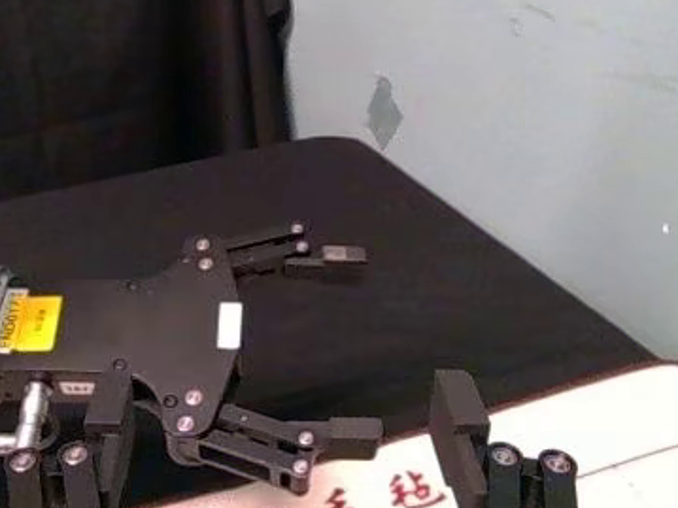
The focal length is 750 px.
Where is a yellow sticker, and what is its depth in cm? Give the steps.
Location: (33, 318)
Opposite edges: (2, 323), (56, 326)
Apparent size = sqrt((56 - 2)^2 + (326 - 323)^2) = 54 px
Real size ≈ 2.1 cm
Distance from the camera = focal length * real size / apparent size = 750 * 2.1 / 54 = 29.2 cm
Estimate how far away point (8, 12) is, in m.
0.788
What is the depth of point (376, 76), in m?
0.724
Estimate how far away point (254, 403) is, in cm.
43.0
